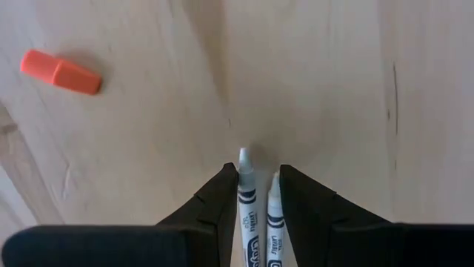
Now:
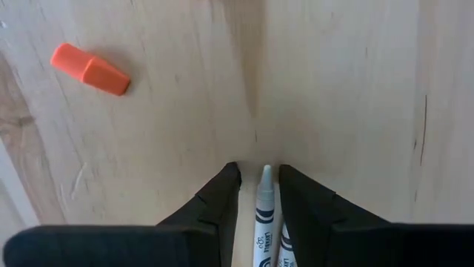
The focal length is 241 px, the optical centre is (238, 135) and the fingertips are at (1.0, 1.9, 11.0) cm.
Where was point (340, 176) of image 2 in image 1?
[317, 156]
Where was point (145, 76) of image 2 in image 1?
[115, 74]
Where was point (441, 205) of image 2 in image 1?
[419, 173]
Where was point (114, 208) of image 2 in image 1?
[105, 204]
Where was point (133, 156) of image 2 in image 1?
[115, 153]
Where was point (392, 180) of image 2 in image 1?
[369, 153]
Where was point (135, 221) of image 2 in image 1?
[131, 219]
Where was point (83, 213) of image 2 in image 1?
[76, 210]
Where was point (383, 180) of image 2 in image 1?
[360, 155]
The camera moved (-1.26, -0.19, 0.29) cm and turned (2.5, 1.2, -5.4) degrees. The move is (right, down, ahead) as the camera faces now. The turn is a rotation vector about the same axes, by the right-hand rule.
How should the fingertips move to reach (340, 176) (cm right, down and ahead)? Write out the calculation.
In image 1: (317, 156)
Lens distortion: small
With the camera's turn undone = (317, 156) rotated by (-2.5, -1.2, 5.4) degrees = (309, 174)
Disparity in x = 309 − 340 = -31 px
Pixels from centre = 309 − 238 = 71 px
Depth = (focal length × move right − pixels from centre × move ahead) ÷ disparity = (241 × (-1.26) − 71 × 0.29) ÷ (-31) = (-303.66 − 20.59) ÷ (-31) = -324.25 ÷ (-31) = 10.5 cm
Right of the camera = (x − centre x) × depth ÷ focal length = (340 − 238) × 10.5 ÷ 241 = 4.4 cm
Down from the camera = (y − centre y) × depth ÷ focal length = (176 − 135) × 10.5 ÷ 241 = 1.8 cm
Offset = (right, down, depth) − fingertips = (4.4, 1.8, 10.5) − (1.0, 1.9, 11.0) = (3.4, -0.1, -0.5) cm
If I closed now, would that point be between the fingertips? maybe
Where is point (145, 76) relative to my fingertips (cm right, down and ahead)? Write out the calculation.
In image 1: (115, 74)
Lens distortion: small
With the camera's turn undone = (115, 74) rotated by (-2.5, -1.2, 5.4) degrees = (116, 73)
Disparity in x = 116 − 145 = -29 px
Pixels from centre = 116 − 238 = -122 px
Depth = (focal length × move right − pixels from centre × move ahead) ÷ disparity = (241 × (-1.26) − (-122) × 0.29) ÷ (-29) = (-303.66 − (-35.38)) ÷ (-29) = -268.28 ÷ (-29) = 9.3 cm
Right of the camera = (x − centre x) × depth ÷ focal length = (145 − 238) × 9.3 ÷ 241 = -3.6 cm
Down from the camera = (y − centre y) × depth ÷ focal length = (76 − 135) × 9.3 ÷ 241 = -2.3 cm
Offset = (right, down, depth) − fingertips = (-3.6, -2.3, 9.3) − (1.0, 1.9, 11.0) = (-4.6, -4.2, -1.7) cm
If I closed now, would that point be between the fingertips? no
